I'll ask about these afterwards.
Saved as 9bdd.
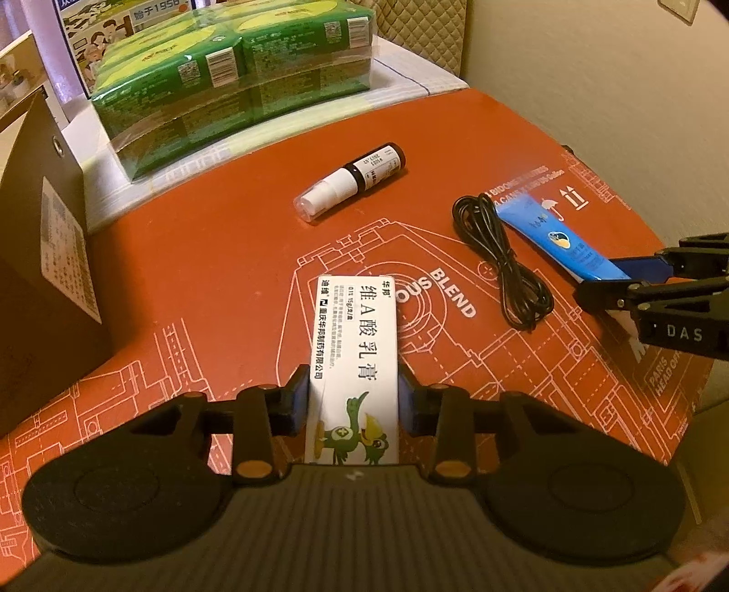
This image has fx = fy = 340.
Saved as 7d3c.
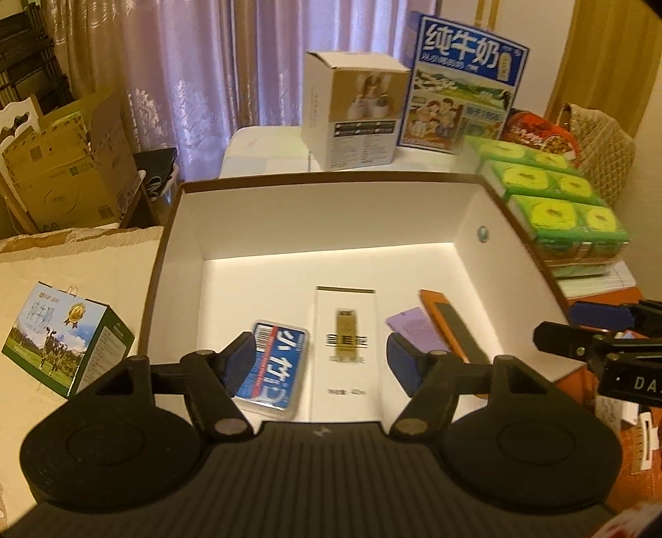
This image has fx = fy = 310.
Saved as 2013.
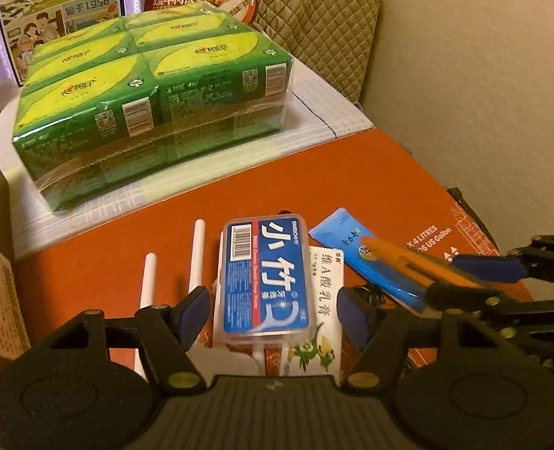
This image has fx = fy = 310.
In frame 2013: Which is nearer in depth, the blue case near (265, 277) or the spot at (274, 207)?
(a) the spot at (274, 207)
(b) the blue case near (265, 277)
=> b
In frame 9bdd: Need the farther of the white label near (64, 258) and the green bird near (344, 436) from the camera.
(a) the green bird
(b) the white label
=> b
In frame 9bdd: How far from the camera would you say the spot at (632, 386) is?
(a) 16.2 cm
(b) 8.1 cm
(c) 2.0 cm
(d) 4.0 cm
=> a
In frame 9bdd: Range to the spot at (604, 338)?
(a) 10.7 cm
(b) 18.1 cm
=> b
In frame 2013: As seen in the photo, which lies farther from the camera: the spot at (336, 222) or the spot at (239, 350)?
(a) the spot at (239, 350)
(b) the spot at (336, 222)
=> b
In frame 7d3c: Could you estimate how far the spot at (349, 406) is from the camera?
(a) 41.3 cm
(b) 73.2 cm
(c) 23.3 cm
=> c
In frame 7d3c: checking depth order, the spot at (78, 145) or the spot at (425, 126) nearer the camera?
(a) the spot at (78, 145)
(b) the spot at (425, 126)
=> b
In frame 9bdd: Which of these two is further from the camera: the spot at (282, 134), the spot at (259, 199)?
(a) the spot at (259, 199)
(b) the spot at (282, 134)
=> b
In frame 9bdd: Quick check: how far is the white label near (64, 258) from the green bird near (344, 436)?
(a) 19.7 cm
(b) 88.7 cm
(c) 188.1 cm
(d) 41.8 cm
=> a
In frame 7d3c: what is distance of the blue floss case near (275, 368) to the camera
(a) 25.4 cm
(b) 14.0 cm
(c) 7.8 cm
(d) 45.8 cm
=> a
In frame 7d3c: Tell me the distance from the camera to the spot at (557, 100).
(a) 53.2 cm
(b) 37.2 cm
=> a
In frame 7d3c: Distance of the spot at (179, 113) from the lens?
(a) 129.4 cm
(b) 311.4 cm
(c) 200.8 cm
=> a
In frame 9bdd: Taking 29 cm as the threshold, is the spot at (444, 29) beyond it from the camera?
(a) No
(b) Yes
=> b
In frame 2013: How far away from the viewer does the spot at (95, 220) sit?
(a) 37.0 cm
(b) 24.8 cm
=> b
